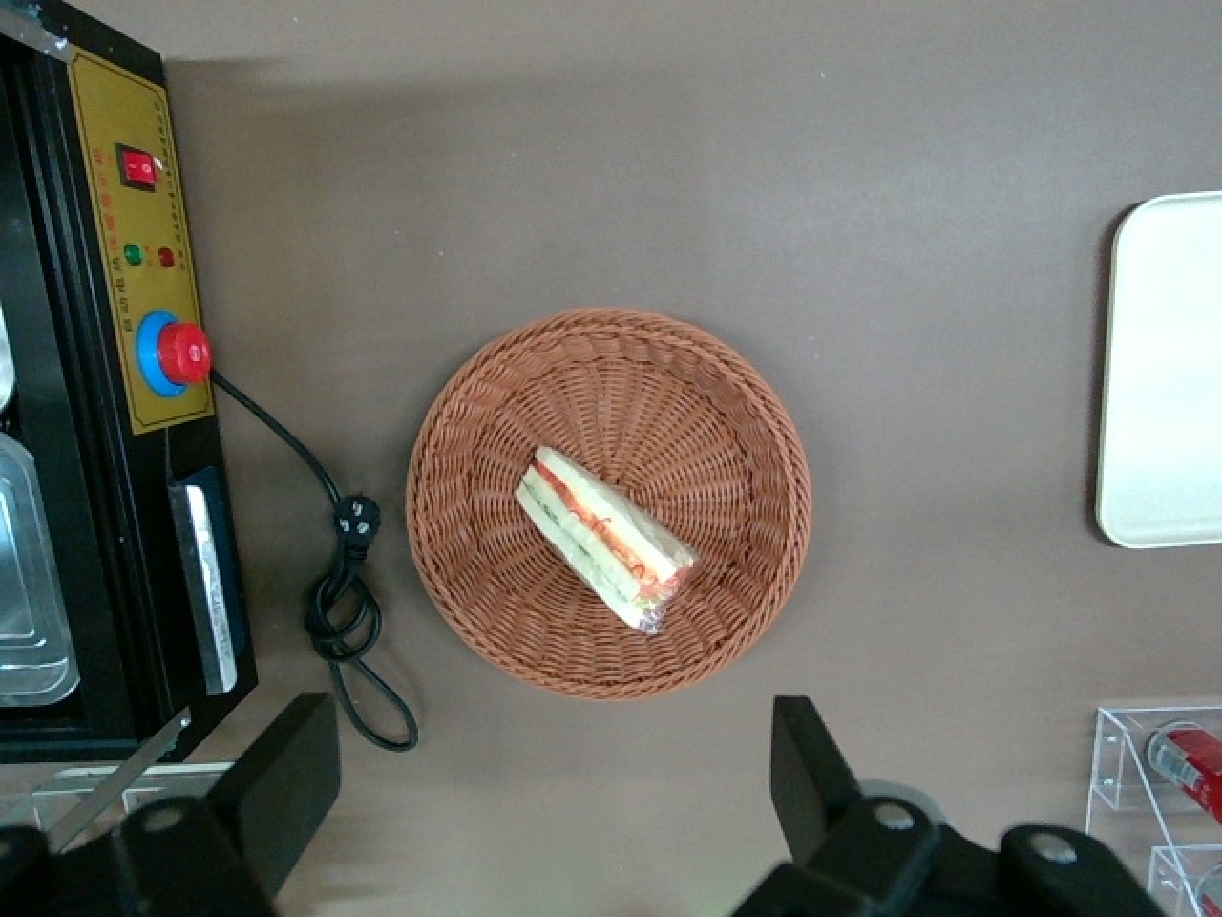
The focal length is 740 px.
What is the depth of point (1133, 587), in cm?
59.5
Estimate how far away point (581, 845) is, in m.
0.657
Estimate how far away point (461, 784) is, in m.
0.646
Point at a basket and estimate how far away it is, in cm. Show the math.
Location: (497, 572)
Endpoints: (405, 504), (812, 504)
Apparent span = 812 − 405 = 407 px
Real span ≈ 29.1 cm
Depth = focal length × real span ÷ apparent span = 740 × 29.1 ÷ 407 = 52.9 cm
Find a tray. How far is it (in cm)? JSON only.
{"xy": [1169, 373], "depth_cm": 55.6}
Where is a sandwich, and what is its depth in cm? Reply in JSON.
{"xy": [610, 539], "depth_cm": 49.3}
